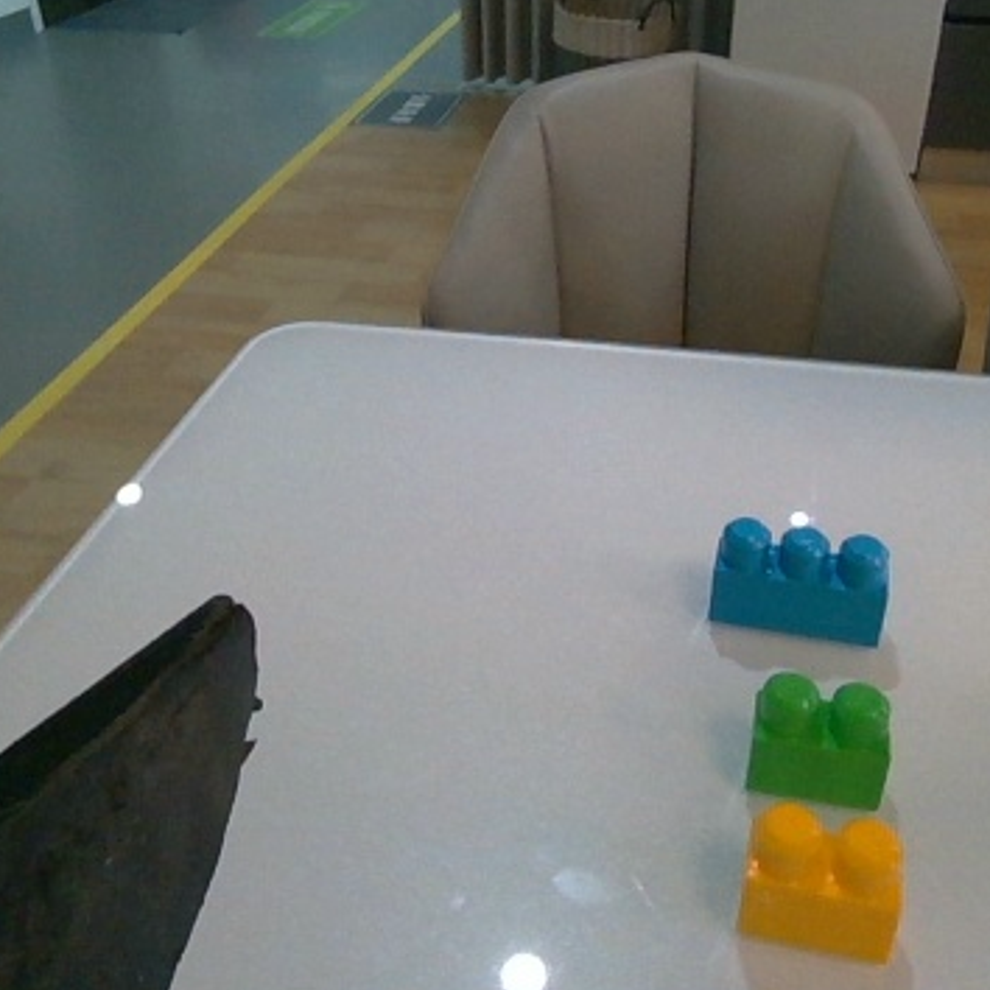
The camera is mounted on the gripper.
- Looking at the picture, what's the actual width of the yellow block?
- 0.060 m
